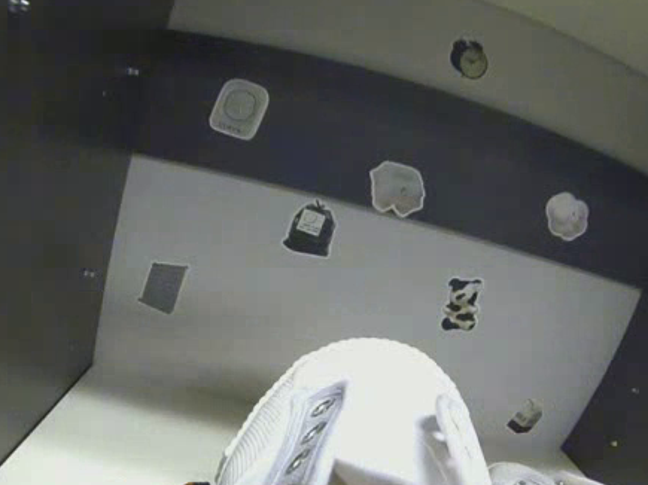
distance camera the surface at (x=450, y=371)
Give it in centimeters.
Roughly 40.3cm.
How far is the surface at (x=391, y=164) from me, looking through this camera? Give it in centimeters.
Roughly 35.2cm.
the surface at (x=206, y=164) or the surface at (x=458, y=350) nearer to camera
The surface at (x=206, y=164).
Camera distance of the surface at (x=575, y=57)? Give it in centimeters.
Roughly 33.5cm.
Which is at a greater distance from the camera, the surface at (x=551, y=82) or the surface at (x=20, y=436)?
The surface at (x=551, y=82).
